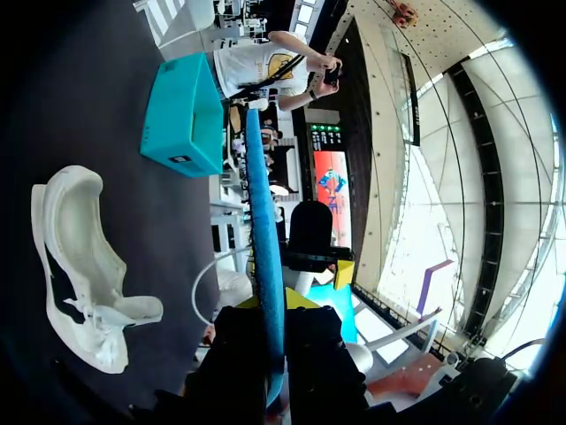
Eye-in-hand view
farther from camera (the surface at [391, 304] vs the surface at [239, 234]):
The surface at [391, 304]
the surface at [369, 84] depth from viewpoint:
4.64 m
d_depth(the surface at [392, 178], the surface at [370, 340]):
2.72 m
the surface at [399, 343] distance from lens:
2.14 m
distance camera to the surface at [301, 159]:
7.30 m
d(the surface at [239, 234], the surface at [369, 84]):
6.34 m
